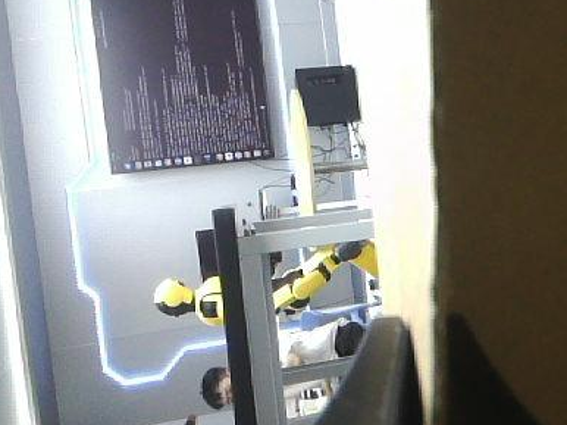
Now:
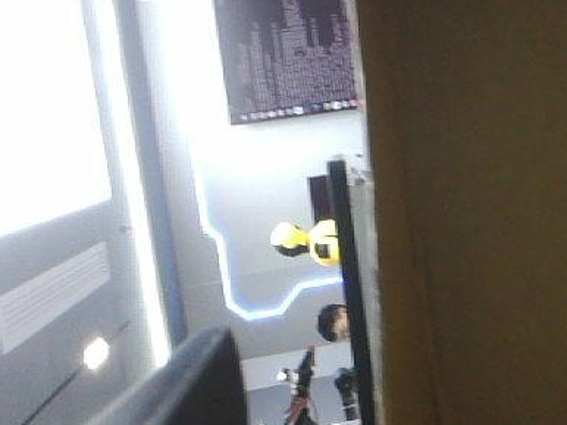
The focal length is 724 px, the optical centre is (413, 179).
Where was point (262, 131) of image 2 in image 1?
[147, 181]
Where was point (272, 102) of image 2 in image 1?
[159, 150]
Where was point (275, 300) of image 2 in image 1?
[156, 364]
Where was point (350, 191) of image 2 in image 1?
[238, 243]
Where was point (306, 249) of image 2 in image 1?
[191, 307]
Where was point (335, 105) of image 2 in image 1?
[227, 156]
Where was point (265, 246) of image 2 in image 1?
[146, 304]
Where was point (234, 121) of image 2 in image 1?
[116, 169]
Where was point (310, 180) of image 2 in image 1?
[198, 233]
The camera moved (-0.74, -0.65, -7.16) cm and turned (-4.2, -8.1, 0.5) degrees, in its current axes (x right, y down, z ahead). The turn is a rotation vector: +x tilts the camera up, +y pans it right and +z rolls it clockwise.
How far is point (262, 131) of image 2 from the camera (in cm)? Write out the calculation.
Match in image 1: (147, 181)
Lens distortion: small
Without the rotation = (147, 181) rotated by (4.2, 8.1, -0.5) degrees = (258, 131)
Parallax in x = 258 - 262 = -4 px, too small to triangulate
Estimated depth ≈ 579.7 cm
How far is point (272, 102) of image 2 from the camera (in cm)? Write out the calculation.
Match in image 1: (159, 150)
Lens distortion: small
Without the rotation = (159, 150) rotated by (4.2, 8.1, -0.5) degrees = (268, 100)
Parallax in x = 268 - 272 = -4 px, too small to triangulate
Estimated depth ≈ 573.1 cm
